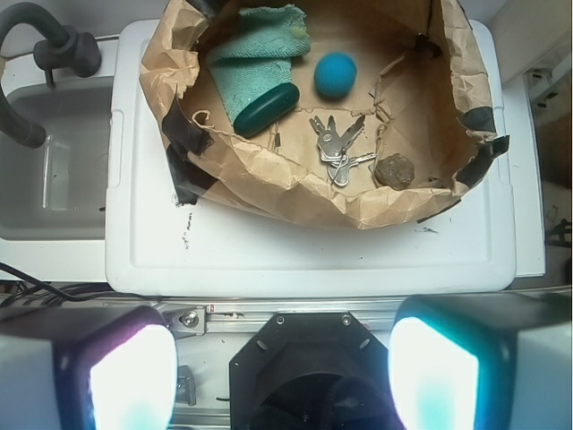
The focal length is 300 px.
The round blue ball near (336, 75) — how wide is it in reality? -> Roughly 1.5 in.
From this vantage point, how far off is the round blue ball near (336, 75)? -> Roughly 10.2 in.
